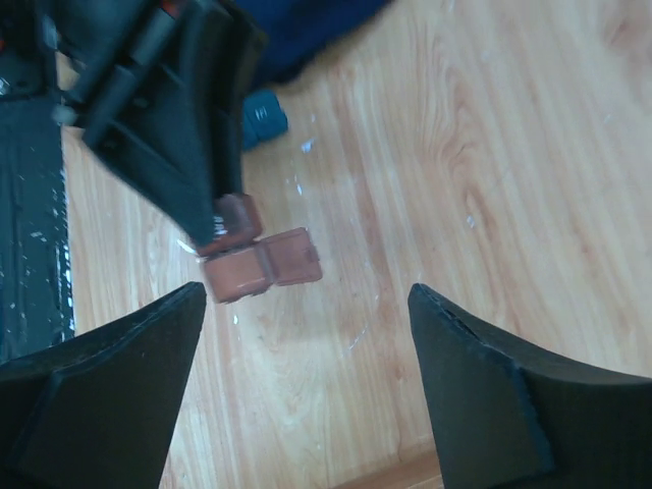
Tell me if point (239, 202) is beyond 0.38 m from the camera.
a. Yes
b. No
b
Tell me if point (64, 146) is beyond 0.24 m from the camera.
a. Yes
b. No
a
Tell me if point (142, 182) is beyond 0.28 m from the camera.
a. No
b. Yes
a
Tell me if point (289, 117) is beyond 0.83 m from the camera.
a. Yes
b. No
b
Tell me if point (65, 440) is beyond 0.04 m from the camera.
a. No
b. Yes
b
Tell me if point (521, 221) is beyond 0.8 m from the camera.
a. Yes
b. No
b
